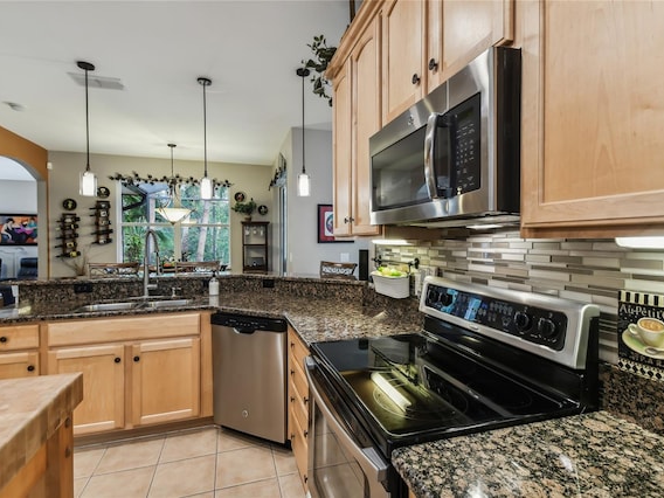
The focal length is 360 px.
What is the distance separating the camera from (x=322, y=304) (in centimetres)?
249

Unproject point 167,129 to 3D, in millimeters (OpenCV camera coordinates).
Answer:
(-2167, -1583, 4748)

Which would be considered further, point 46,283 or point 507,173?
point 46,283

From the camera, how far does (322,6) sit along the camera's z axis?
7.43 ft

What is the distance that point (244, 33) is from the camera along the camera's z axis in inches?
101

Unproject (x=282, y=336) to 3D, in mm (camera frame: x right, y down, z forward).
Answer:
(-299, 525, 2163)

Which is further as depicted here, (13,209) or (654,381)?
(13,209)

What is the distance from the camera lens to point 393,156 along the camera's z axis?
4.47ft

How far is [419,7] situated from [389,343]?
4.23 ft

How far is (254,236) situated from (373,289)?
4.84m

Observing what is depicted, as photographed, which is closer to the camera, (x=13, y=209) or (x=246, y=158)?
(x=246, y=158)

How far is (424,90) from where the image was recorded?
1.22m

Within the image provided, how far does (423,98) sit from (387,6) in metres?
0.65

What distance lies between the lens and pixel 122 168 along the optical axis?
6240 millimetres

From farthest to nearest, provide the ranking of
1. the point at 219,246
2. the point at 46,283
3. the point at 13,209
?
the point at 13,209 → the point at 219,246 → the point at 46,283

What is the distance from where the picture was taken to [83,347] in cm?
227

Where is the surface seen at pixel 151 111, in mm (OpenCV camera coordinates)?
(-2056, -1566, 4099)

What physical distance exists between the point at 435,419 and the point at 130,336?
2138 mm

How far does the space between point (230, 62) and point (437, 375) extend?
291cm

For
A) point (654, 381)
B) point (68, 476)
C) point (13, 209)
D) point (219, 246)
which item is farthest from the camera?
point (13, 209)

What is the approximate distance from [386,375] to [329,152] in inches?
150

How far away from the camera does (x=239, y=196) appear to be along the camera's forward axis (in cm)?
674

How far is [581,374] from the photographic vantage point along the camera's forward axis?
0.93 metres
